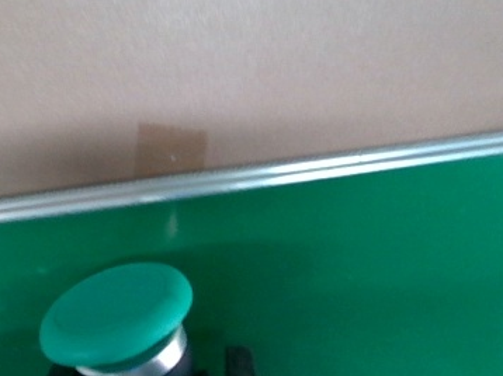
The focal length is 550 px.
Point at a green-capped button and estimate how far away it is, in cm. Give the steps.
Position in the image: (125, 307)
Edges: (40, 334), (191, 296)
Apparent size = sqrt((191 - 40)**2 + (334 - 296)**2) = 156 px
Physical size ~ 3.9 cm
Distance from the camera = focal length * physical size / apparent size = 550 * 3.9 / 156 = 13.8 cm
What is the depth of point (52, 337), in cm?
13.2
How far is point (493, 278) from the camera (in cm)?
17.2
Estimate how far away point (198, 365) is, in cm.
17.4
